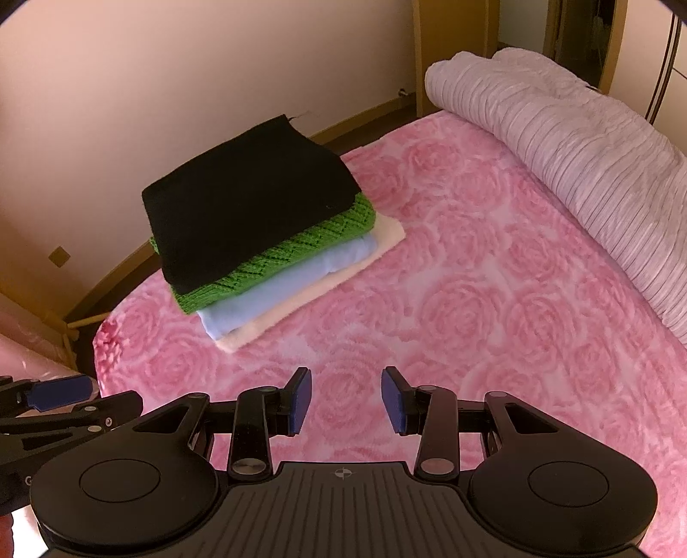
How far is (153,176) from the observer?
3.475 feet

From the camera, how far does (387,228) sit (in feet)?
1.536

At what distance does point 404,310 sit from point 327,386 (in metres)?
0.148

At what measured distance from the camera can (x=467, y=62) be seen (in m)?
0.551

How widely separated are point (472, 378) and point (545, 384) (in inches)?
4.20

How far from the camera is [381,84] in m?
1.338

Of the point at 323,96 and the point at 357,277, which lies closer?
the point at 357,277

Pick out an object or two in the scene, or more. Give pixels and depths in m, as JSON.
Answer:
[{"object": "rolled lilac quilt", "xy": [580, 172], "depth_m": 0.402}]

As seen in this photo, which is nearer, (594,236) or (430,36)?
(594,236)

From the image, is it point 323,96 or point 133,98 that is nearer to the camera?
point 133,98

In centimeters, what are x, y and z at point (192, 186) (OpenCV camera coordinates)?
(-19.7, -14.3, 37.0)

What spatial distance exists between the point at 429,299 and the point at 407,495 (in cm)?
41.6

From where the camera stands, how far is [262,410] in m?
0.083

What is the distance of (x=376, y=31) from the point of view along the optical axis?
3.533ft

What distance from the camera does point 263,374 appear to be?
1.379 ft

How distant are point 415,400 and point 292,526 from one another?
6.3 cm

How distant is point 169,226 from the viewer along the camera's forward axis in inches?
13.55

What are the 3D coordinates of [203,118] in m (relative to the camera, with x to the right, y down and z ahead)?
(-0.539, -0.691, 1.020)
